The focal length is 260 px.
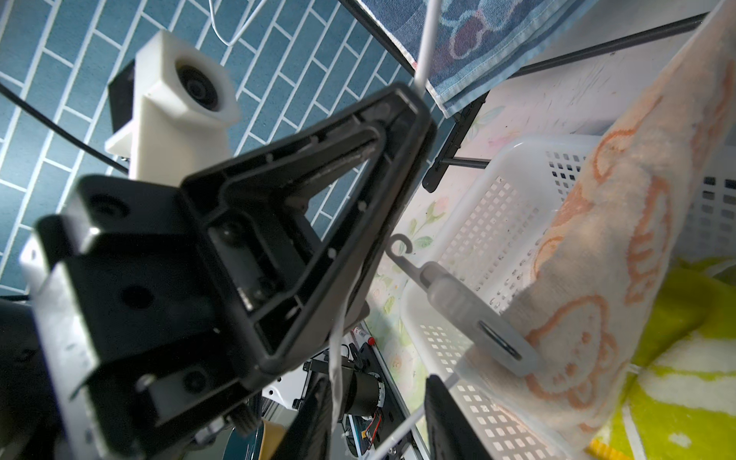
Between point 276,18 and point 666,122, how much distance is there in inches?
22.98

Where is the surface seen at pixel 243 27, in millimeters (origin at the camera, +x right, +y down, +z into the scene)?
(-232, -357, 466)

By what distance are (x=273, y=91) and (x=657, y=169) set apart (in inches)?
22.71

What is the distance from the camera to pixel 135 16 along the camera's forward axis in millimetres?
414

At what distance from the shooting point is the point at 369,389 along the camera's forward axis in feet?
1.417

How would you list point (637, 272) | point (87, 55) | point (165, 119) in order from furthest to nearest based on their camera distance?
point (87, 55)
point (637, 272)
point (165, 119)

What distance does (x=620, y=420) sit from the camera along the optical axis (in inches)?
8.07

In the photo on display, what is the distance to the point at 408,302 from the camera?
348 millimetres

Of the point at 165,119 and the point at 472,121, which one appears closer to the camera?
the point at 165,119

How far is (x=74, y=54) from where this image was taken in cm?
40.3

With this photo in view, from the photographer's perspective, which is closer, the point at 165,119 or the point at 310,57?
the point at 165,119

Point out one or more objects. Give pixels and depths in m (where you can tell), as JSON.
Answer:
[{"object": "basket", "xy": [498, 207], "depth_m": 0.326}, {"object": "yellow-green towel", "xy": [677, 358], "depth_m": 0.181}, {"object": "grey-white clothespin", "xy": [458, 314]}, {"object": "orange bunny towel", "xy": [597, 278]}]

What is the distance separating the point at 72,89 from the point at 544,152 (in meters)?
0.697

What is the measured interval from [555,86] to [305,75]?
0.456 metres

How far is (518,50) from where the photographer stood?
315mm

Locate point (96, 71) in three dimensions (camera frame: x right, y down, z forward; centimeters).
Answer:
(-44.6, -25.3, 41.8)

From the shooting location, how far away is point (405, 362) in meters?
0.442

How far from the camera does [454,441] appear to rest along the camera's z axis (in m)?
0.064
